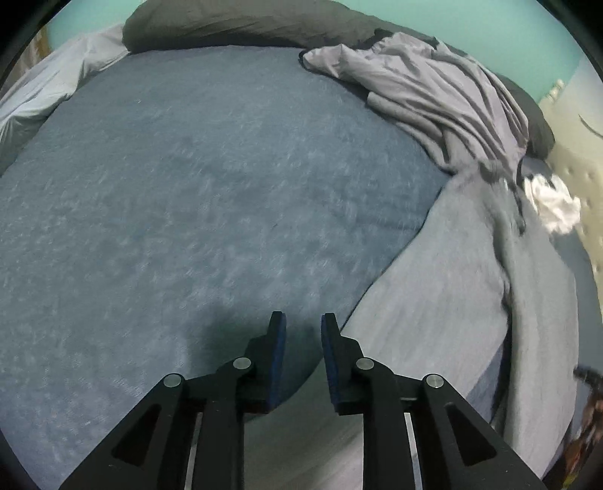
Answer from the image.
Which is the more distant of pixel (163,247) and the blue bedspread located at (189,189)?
blue bedspread located at (189,189)
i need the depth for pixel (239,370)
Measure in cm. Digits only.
7.3
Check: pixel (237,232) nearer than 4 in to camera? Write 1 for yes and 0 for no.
0
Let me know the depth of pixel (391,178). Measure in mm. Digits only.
261
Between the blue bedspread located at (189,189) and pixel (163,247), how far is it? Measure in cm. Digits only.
6.5
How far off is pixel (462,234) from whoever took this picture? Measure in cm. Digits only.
22.3
